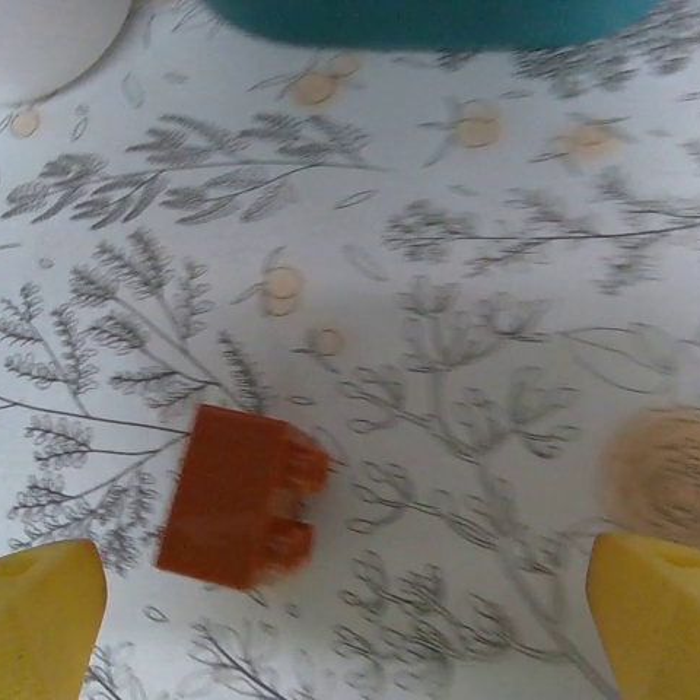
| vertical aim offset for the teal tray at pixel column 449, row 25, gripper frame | up 85 millimeters |
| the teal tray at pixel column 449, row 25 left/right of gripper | right |
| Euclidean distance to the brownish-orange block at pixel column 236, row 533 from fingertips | 22 millimeters |
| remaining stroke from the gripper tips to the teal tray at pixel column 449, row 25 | 93 millimeters |
